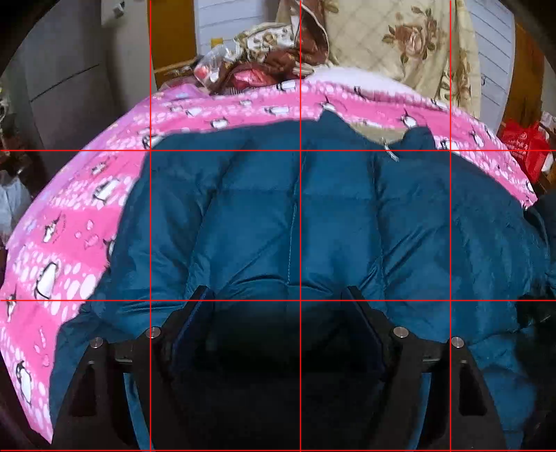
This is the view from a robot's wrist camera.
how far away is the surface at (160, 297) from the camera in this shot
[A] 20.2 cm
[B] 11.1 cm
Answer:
B
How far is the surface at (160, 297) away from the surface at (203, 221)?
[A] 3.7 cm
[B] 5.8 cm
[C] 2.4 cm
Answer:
B
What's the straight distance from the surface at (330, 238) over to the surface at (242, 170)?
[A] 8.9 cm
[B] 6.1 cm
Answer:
A
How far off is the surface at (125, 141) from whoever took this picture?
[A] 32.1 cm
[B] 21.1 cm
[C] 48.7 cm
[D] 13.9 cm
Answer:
A
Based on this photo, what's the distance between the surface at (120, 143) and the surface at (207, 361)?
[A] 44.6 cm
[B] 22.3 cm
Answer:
A
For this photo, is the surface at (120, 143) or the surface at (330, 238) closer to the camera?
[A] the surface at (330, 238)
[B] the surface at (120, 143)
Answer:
A
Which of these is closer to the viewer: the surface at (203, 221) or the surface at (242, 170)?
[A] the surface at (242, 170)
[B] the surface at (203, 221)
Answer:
B
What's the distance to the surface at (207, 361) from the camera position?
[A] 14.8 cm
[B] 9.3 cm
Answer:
B
